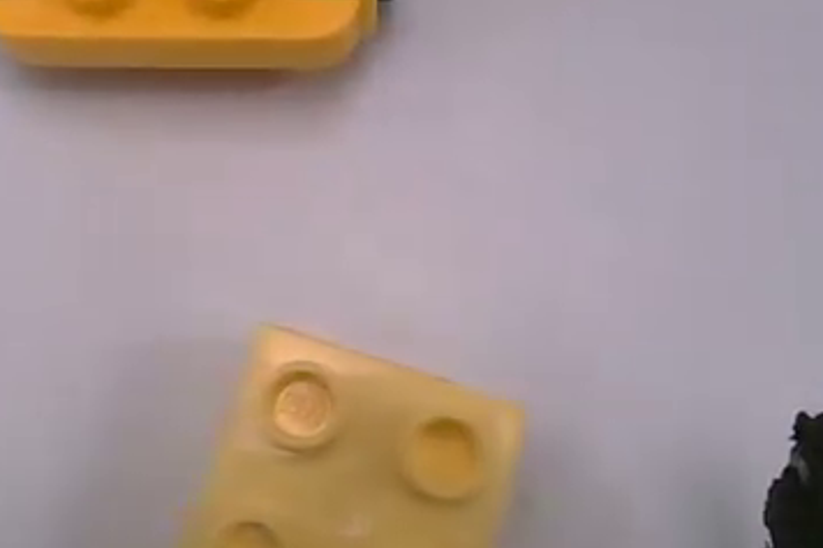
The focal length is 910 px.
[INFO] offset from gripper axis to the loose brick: 0.002 metres to the right / 0.006 metres down.
